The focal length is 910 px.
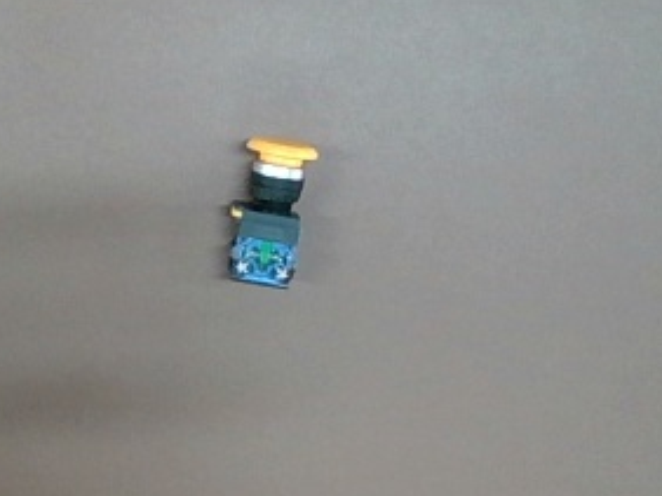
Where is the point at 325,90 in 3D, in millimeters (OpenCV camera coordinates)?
(-5, -86, 518)

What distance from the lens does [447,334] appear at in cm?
54.6

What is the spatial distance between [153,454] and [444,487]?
0.592 ft

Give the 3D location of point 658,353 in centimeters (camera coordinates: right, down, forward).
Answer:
(19.5, 6.5, 56.5)

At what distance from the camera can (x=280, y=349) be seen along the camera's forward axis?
53.5cm

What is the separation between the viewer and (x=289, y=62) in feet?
1.684

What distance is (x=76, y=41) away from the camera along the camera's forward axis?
0.496 meters

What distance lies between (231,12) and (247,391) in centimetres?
21.4

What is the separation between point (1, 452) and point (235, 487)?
5.67 inches

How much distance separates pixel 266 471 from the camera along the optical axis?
54.4cm

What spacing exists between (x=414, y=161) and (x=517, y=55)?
0.079 metres

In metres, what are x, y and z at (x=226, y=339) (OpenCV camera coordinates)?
(-0.062, 0.054, 0.530)

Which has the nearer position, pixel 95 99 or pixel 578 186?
pixel 95 99

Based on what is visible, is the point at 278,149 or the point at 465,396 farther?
the point at 465,396

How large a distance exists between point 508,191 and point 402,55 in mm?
98

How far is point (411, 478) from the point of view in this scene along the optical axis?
556 mm

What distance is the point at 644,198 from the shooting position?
0.550m

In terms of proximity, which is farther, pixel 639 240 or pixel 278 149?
pixel 639 240

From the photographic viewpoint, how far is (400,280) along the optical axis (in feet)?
1.767

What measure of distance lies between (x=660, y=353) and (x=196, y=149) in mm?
302

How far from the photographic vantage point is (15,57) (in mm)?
493
